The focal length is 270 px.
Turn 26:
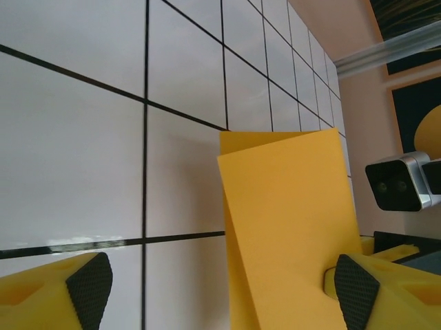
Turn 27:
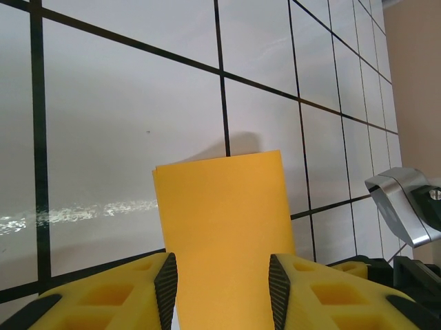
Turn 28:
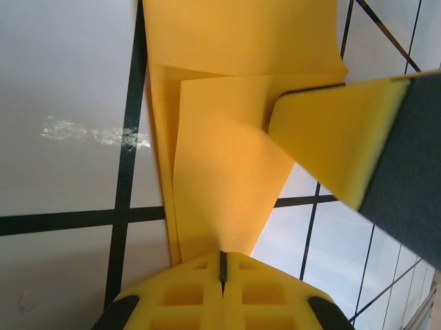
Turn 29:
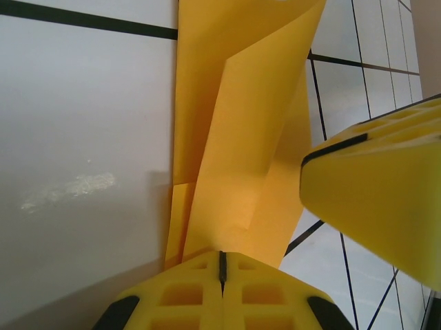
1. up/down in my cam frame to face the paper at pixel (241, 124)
up
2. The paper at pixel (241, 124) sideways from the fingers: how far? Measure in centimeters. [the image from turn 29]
0.6 centimeters to the right
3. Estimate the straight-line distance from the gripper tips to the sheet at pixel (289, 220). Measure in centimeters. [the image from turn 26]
about 8.4 centimeters
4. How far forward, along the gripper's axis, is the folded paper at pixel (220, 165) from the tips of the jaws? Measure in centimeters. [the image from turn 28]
about 1.0 centimeters
